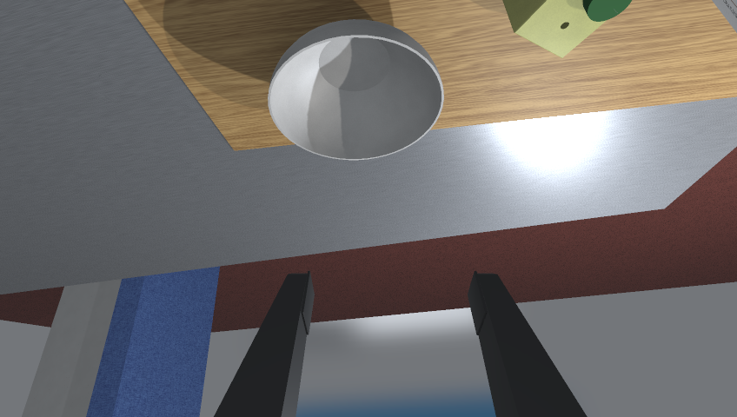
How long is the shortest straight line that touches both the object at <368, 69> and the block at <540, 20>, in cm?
4.8 cm.
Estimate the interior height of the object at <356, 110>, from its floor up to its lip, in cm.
4.4 cm.
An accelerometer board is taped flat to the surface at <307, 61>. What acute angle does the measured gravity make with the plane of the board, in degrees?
54 degrees.
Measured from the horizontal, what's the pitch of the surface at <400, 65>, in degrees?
34 degrees.
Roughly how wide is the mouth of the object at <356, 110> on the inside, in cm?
11.5 cm.
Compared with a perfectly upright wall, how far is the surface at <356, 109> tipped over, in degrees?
51 degrees.
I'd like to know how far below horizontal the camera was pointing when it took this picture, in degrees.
27 degrees.
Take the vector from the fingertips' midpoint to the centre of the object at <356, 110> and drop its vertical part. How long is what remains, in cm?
6.1 cm.
